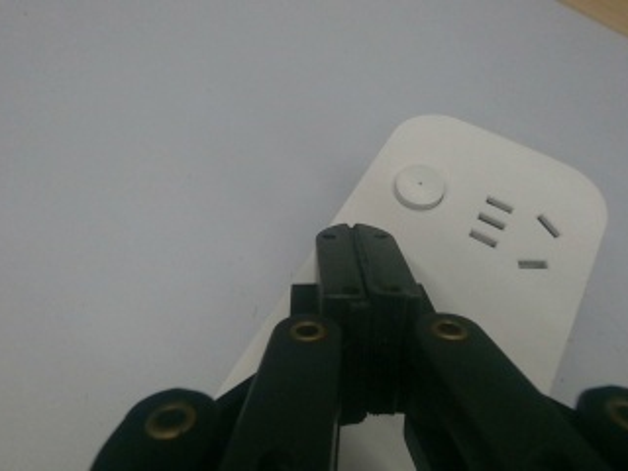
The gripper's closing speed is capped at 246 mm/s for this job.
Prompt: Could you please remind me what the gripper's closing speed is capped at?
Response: The closing speed is capped at 246 mm/s.

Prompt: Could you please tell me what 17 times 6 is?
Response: It is 102.

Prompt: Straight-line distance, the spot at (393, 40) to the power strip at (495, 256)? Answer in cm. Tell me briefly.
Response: Straight line: 13.5 centimeters.

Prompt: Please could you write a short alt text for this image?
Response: A black robotic gripper positioned over a white power strip on a pale surface.

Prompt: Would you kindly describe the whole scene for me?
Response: A dark gripper with closed fingers reaches in from the bottom of the view, over a white power strip with rounded corners. The strip has a round button and several socket slots, and it lies on a plain pale grey-blue surface. A bit of light brown shows in the top right corner.

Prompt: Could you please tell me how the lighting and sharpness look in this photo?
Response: The lighting is rather dim and the image is slightly soft and grainy.

